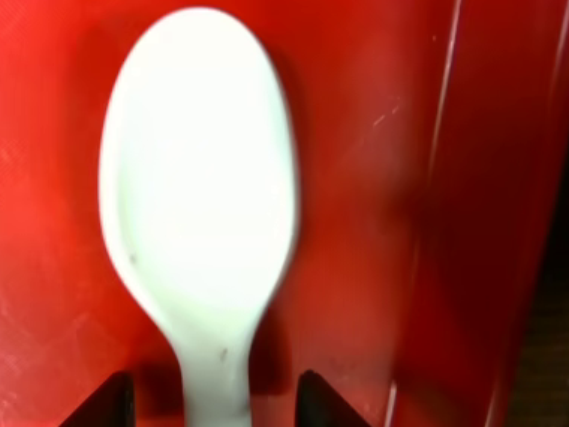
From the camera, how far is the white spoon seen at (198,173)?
That's 3.2 inches.
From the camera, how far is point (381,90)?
That's 3.8 inches.
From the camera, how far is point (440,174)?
That's 4.0 inches.
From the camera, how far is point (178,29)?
That's 3.0 inches.
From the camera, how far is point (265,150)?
That's 3.3 inches.
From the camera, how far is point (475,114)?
That's 3.9 inches.
